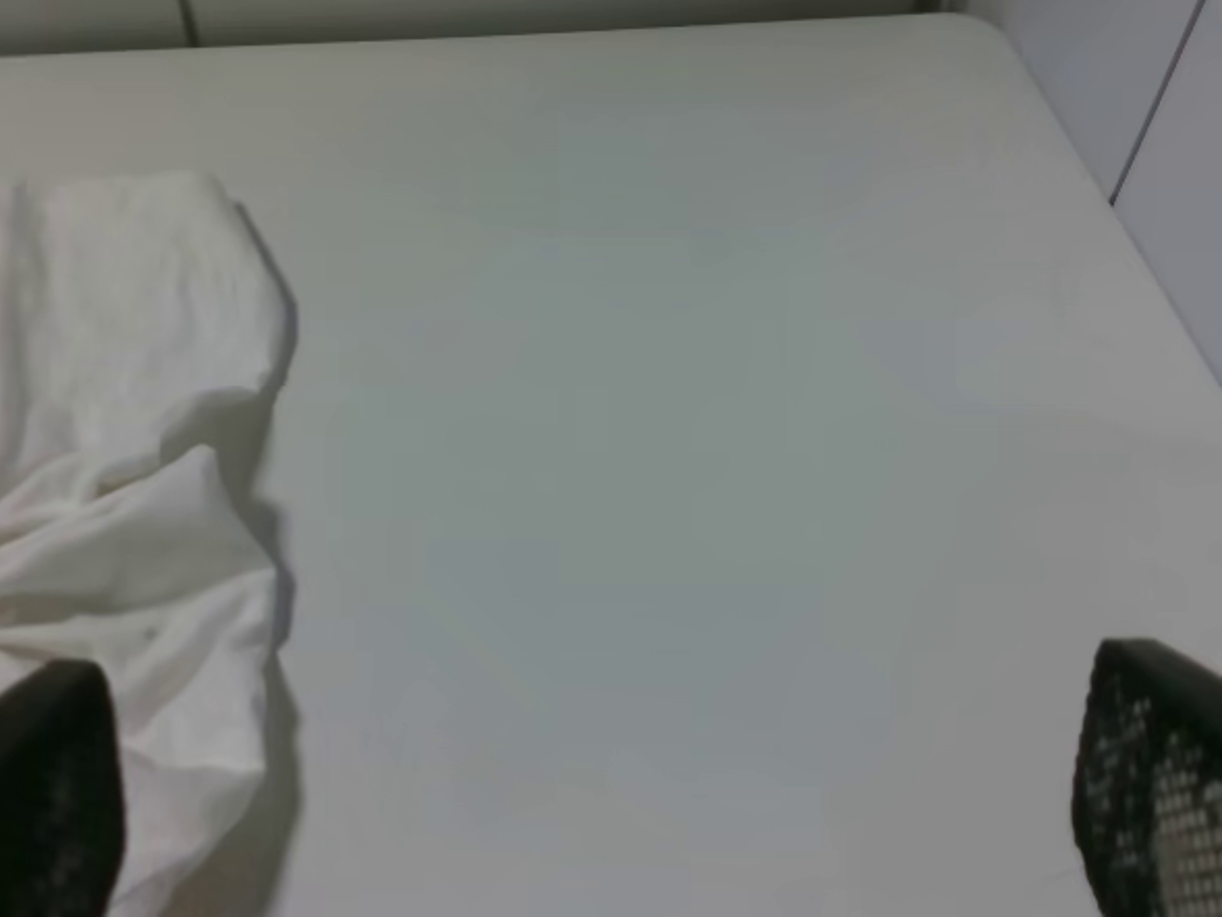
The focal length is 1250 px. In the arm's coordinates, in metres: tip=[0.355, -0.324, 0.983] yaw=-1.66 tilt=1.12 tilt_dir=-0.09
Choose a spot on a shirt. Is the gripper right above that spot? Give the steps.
Shirt: pixel (84, 442)
Spot straight below the gripper: below the image
Error right in the image: about -0.170 m
Error up in the image: about 0.235 m
Image right, in the arm's axes = (cos(yaw), sin(yaw)) = (cos(-1.66), sin(-1.66)) = (-0.089, -0.996)
Image up, in the arm's axes = (-sin(yaw), cos(yaw)) = (0.996, -0.089)
Move = error right * image right + error up * image up = -0.170 * (-0.089, -0.996) + 0.235 * (0.996, -0.089) = (0.249, 0.148) m
Goal = tip + move = (0.355, -0.324) + (0.249, 0.148) = (0.604, -0.176) m
Distance to move = sqrt(0.249^2 + 0.148^2) = 0.290 m
Lined up (within 0.02 m)? 0.290 >= 0.02, so no
